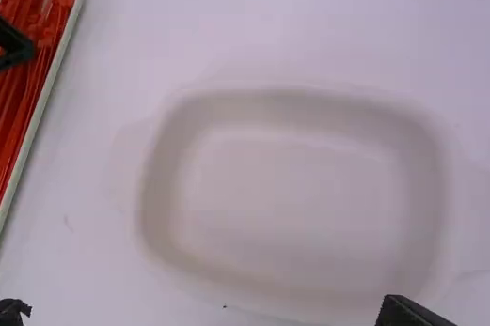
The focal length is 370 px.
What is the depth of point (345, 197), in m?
0.250
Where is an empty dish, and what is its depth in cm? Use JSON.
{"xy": [293, 198], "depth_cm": 25.9}
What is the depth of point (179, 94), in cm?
26.1
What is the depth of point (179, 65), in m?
0.318
